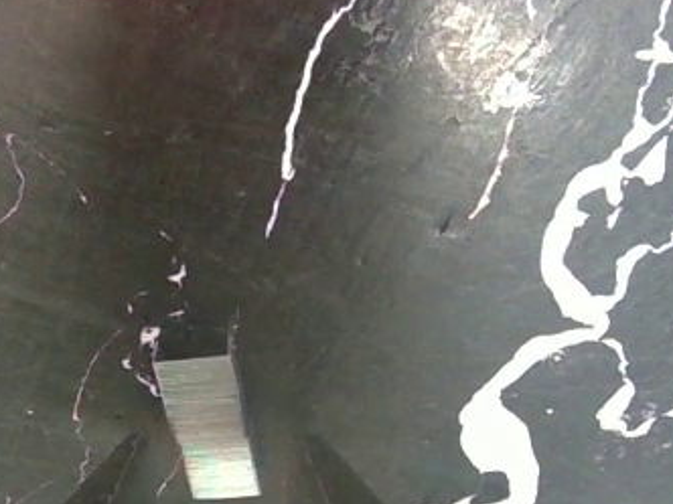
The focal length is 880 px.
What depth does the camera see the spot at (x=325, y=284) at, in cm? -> Depth: 14 cm.
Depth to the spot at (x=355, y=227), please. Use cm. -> Around 13 cm.
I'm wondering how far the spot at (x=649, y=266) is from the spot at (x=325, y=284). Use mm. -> Straight line: 48 mm.
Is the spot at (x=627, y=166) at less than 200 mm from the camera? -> Yes.
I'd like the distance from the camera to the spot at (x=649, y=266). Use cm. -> The spot at (x=649, y=266) sits about 14 cm away.
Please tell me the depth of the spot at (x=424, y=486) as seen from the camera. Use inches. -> 6 in.
